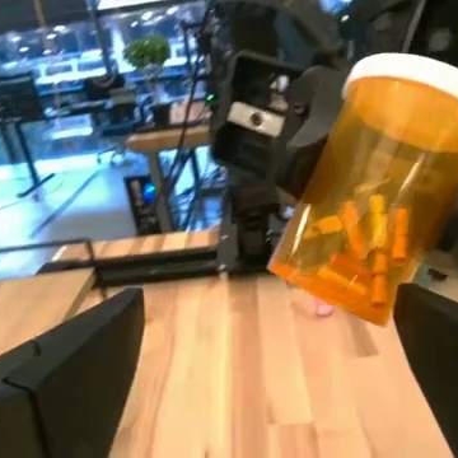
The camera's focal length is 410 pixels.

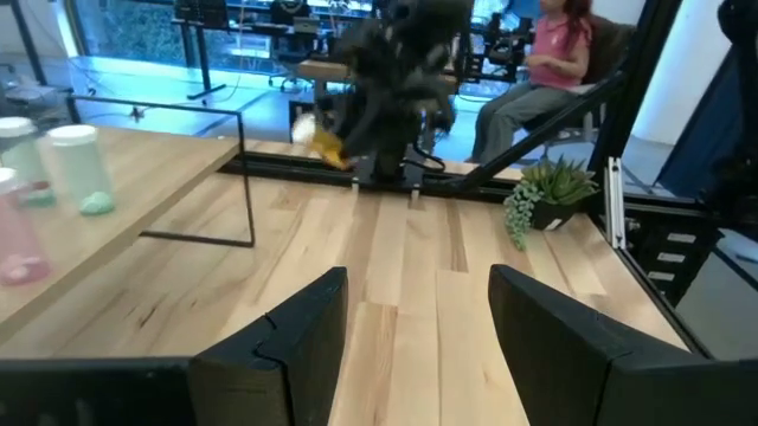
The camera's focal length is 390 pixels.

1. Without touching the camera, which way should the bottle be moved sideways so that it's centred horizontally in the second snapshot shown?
Right
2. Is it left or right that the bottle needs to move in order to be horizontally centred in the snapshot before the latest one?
Left
